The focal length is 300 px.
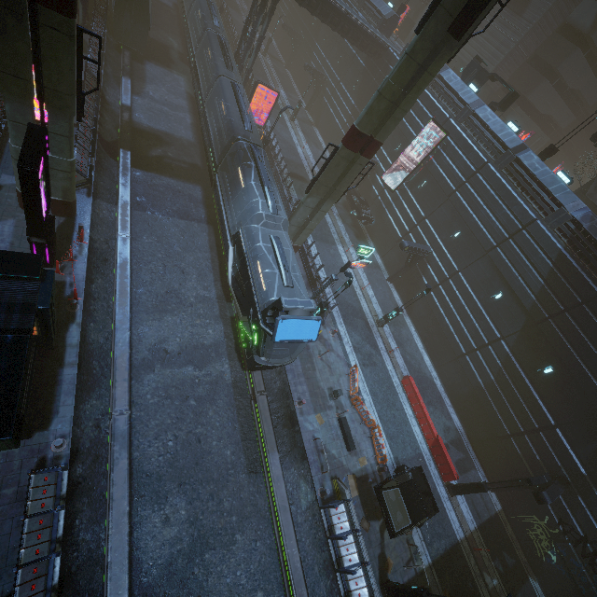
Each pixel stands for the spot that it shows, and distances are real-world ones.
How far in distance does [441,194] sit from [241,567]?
28604 mm

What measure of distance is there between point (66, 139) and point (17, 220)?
507 cm

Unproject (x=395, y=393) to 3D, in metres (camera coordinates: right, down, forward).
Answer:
(6.93, 6.80, 21.44)

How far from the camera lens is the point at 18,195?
14.1m

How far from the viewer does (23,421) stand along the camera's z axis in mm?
9352

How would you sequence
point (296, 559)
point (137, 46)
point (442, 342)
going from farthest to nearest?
point (137, 46)
point (442, 342)
point (296, 559)

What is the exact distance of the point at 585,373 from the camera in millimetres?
17688

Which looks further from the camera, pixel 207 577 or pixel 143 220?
pixel 143 220

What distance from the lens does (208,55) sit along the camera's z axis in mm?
27703

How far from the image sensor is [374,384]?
820 inches

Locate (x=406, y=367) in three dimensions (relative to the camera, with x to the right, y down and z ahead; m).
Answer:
(8.55, 5.44, 23.69)

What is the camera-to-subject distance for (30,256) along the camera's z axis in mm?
10156

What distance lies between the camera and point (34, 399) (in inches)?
441

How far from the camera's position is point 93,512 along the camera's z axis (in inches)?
436

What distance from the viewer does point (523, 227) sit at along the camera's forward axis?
2086 cm

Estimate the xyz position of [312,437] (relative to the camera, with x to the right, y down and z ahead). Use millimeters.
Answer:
(788, 7599, 16266)

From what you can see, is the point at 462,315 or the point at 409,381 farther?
the point at 462,315

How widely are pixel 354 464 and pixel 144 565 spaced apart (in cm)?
1056

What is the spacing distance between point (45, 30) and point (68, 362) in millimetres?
11740

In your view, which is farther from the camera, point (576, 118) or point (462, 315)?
point (576, 118)

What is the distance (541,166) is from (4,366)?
3022 centimetres

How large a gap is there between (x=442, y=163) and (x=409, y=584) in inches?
1141

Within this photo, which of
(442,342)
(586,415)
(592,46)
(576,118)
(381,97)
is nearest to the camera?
(381,97)
